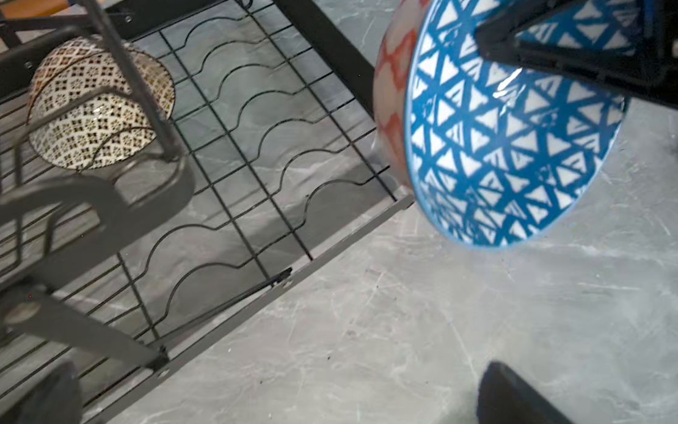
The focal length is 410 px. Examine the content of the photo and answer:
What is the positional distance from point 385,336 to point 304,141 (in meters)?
0.18

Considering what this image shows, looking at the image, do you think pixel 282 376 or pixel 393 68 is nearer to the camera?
pixel 393 68

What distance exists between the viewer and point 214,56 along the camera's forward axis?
39.6cm

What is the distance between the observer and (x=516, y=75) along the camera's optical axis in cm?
20.2

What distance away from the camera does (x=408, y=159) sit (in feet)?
0.47

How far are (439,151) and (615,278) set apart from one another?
29.2 centimetres

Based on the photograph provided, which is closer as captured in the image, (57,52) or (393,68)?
(393,68)

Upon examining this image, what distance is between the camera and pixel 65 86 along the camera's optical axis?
0.880ft

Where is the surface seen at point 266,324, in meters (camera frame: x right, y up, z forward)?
(-0.061, -0.083, 0.341)

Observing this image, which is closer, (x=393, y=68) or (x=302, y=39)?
(x=393, y=68)

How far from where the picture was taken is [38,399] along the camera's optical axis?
76 mm

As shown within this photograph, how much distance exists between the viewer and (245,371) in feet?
1.07

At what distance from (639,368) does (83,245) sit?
427 millimetres

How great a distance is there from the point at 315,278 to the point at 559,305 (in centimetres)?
20.8

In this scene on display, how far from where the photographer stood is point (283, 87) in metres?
0.40

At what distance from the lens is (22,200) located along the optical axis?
74mm

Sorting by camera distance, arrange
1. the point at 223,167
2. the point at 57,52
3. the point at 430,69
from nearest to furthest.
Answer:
the point at 430,69, the point at 57,52, the point at 223,167

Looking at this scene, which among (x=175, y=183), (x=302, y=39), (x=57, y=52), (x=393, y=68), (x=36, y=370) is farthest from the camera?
(x=302, y=39)

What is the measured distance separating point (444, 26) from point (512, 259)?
26.5 centimetres

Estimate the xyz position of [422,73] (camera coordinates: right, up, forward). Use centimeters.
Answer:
(3.6, 5.9, 18.5)

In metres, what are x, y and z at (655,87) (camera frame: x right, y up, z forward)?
(0.118, 0.045, 0.169)

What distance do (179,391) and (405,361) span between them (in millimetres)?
176

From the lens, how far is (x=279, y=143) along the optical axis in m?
0.39
